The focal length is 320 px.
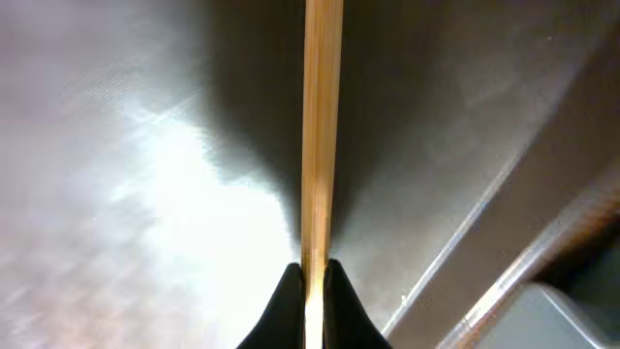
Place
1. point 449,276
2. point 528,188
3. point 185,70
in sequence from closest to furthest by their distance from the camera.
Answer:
1. point 185,70
2. point 528,188
3. point 449,276

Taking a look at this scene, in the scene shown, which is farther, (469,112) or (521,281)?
(521,281)

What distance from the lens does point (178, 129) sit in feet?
0.26

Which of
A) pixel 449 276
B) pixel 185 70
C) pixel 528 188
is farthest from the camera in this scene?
pixel 449 276

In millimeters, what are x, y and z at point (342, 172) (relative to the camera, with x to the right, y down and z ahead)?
(10, 0, 88)

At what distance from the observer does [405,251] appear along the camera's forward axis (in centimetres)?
10.5

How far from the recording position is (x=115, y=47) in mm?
67

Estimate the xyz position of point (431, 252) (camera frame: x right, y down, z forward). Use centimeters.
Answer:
(4.2, 2.7, 10.6)

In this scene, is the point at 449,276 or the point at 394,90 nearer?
the point at 394,90

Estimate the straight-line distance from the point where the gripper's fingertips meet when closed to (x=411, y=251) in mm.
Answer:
38

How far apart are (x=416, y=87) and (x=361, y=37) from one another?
0.059 feet

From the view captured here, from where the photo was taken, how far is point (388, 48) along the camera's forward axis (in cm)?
7.0

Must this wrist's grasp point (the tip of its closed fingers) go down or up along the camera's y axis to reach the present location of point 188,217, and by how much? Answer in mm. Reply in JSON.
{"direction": "up", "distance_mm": 22}

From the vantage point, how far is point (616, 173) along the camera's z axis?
91 mm

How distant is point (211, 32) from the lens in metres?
0.07

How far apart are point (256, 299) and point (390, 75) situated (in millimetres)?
91

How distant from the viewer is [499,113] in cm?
7.9

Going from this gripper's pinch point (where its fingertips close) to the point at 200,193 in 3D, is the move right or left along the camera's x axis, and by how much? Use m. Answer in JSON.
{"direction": "left", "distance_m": 0.030}

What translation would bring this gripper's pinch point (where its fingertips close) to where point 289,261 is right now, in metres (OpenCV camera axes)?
(-0.006, -0.005, 0.011)

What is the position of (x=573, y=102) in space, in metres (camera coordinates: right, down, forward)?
(0.067, -0.018, 0.078)

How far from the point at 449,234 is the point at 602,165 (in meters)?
0.05

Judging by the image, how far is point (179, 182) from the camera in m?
0.09

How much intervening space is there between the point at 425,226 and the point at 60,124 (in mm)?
105

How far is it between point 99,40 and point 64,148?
0.104 ft

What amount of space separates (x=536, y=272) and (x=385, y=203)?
7.1 cm

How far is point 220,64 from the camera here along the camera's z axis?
70 mm
